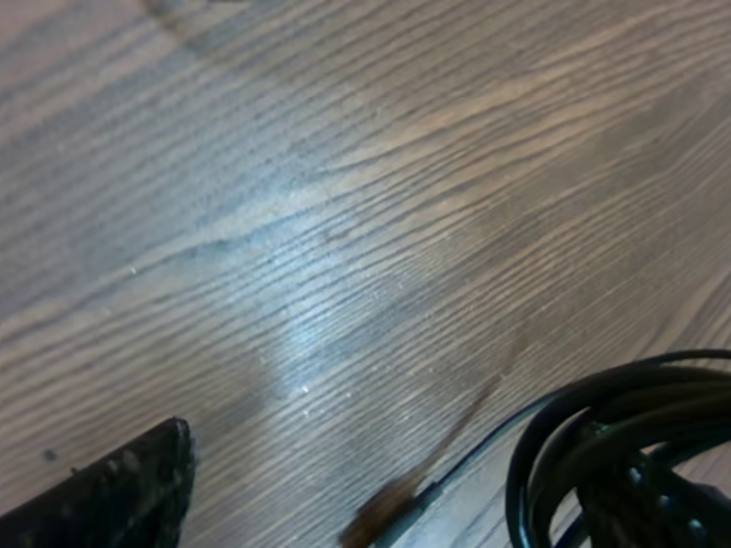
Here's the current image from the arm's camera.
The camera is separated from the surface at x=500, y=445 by 9 in.
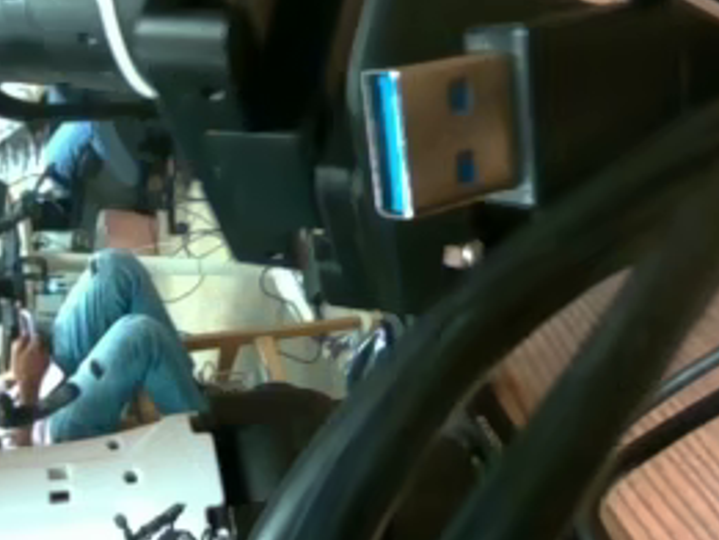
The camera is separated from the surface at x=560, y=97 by 4 in.
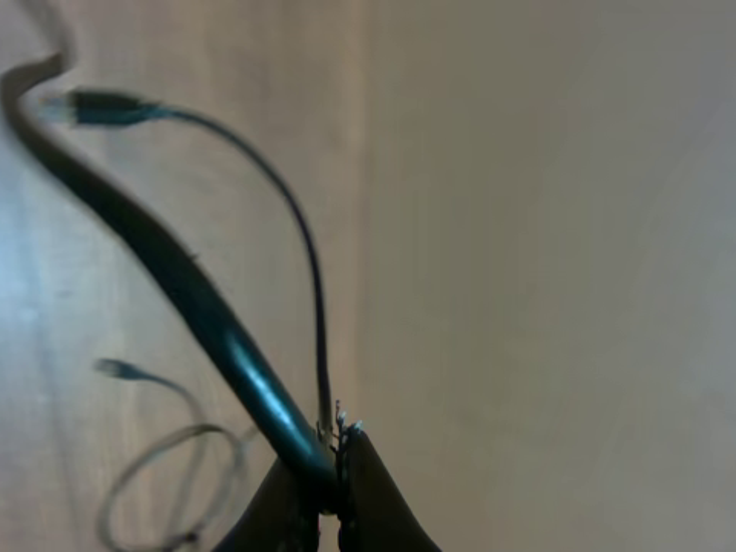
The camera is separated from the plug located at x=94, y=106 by 16 in.
